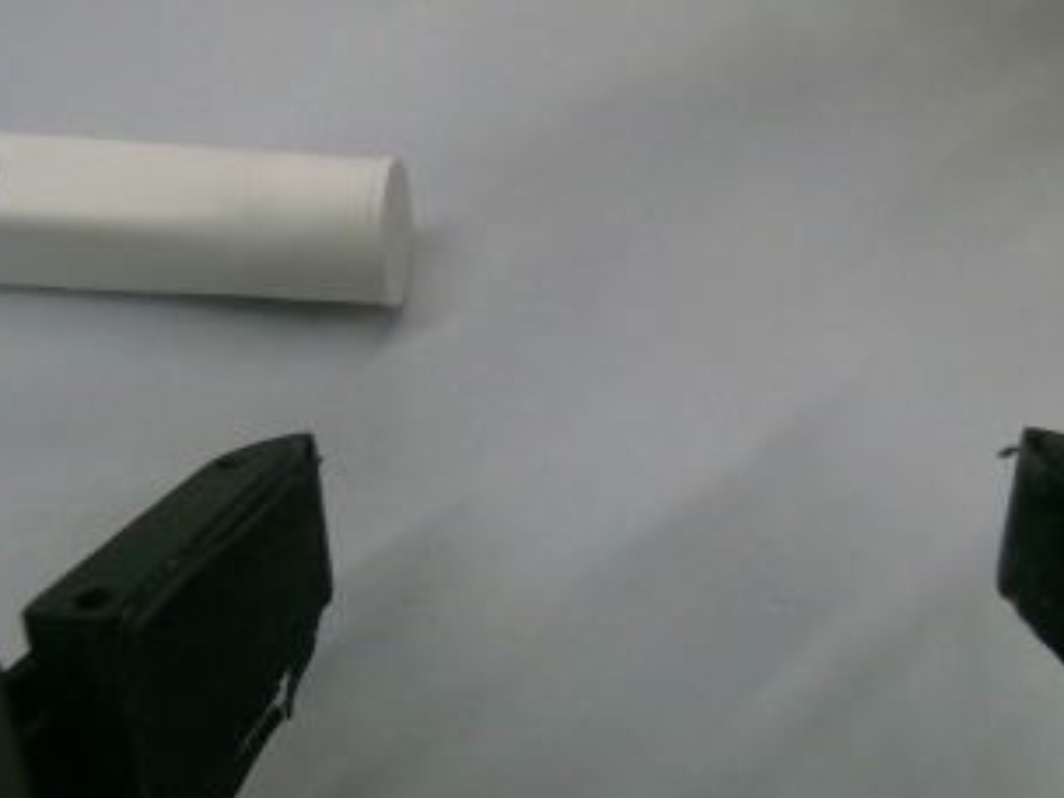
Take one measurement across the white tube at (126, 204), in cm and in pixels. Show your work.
True span ≈ 2.5 cm
Endpoints: (122, 293), (130, 142)
Span in the image = √((130 − 122)² + (293 − 142)²) = 151 px
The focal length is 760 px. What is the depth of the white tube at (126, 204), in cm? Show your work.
Distance = focal length × true span / span in the image = 760 × 2.5 / 151 = 12.6 cm
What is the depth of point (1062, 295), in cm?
15.4
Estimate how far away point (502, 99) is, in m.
0.17
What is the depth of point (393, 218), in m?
0.13
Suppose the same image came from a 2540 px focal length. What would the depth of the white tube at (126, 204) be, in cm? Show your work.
Distance = focal length × true span / span in the image = 2540 × 2.5 / 151 = 42.1 cm
